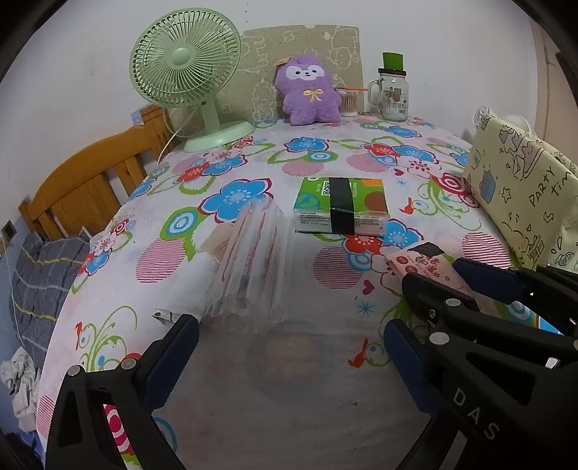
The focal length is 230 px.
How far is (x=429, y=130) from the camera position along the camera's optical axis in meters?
0.425

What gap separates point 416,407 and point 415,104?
0.802 m

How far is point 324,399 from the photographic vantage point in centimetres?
8.7

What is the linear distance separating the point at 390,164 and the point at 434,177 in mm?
63

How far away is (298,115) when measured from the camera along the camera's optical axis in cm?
45.9

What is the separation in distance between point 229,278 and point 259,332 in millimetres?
36

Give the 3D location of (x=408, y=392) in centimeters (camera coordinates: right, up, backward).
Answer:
(6.0, -7.7, -8.1)

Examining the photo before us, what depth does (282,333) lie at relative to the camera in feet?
0.391

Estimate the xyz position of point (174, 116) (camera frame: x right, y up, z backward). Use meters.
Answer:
(-0.328, 0.348, -0.528)

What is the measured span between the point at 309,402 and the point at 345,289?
0.237ft

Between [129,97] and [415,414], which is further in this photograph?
[129,97]

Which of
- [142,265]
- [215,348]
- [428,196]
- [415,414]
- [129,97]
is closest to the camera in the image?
[415,414]

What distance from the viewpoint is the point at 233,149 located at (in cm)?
39.5

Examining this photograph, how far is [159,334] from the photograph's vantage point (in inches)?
4.88

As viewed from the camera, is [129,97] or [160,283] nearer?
[160,283]

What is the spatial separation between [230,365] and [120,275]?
15.4cm

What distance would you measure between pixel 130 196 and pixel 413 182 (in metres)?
0.434

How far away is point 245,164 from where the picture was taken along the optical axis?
32.2 cm

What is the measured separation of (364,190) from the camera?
0.577 feet

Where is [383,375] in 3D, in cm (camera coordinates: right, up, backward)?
(4.9, -7.0, -9.1)

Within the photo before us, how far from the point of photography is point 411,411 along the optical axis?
72 mm

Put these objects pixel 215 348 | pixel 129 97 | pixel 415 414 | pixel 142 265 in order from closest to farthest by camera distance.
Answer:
pixel 415 414 → pixel 215 348 → pixel 142 265 → pixel 129 97

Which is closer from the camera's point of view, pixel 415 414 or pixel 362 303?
pixel 415 414
